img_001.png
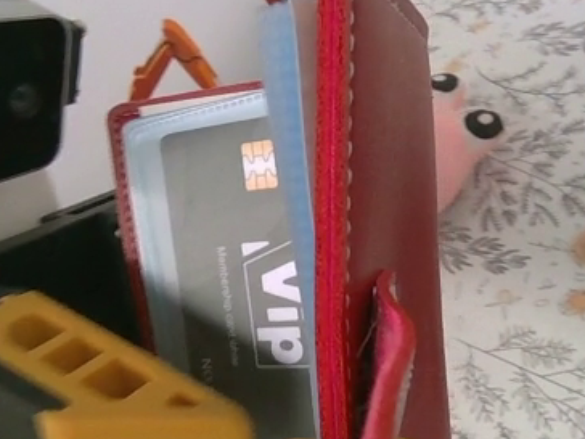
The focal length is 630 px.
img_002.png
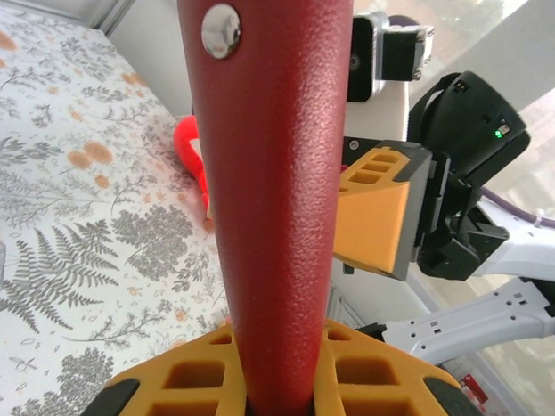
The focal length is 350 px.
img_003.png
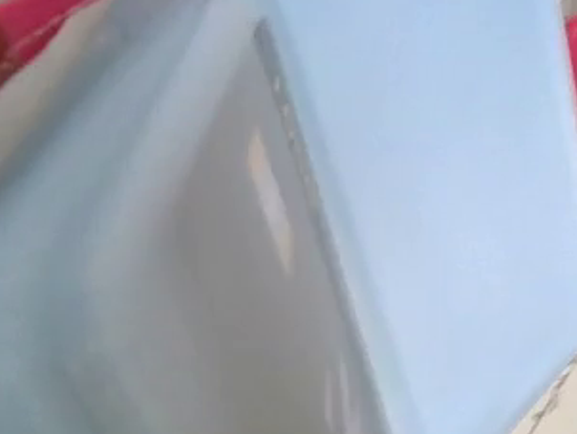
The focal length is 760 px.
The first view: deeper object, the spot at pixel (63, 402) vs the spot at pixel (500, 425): The spot at pixel (500, 425)
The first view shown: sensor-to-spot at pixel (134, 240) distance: 0.16m
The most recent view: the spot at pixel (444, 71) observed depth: 0.11m
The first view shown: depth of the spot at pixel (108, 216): 0.19m
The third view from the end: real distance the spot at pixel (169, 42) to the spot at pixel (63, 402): 0.68m
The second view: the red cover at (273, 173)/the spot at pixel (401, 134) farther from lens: The spot at pixel (401, 134)
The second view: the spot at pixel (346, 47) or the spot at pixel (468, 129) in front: The spot at pixel (346, 47)
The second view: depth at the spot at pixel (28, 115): 0.44m
